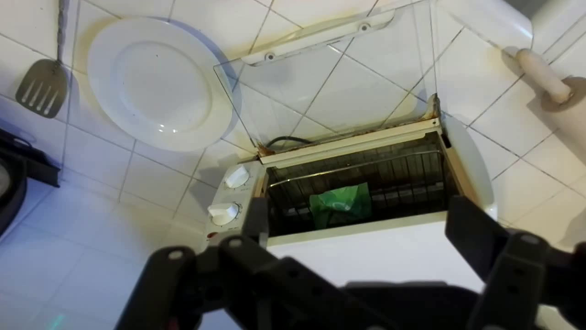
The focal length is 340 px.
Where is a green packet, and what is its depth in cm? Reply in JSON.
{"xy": [341, 204], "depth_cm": 49.9}
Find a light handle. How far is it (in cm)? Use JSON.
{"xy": [316, 39], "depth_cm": 40.8}
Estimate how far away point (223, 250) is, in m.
0.11
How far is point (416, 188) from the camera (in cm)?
51.1
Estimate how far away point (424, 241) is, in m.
0.38
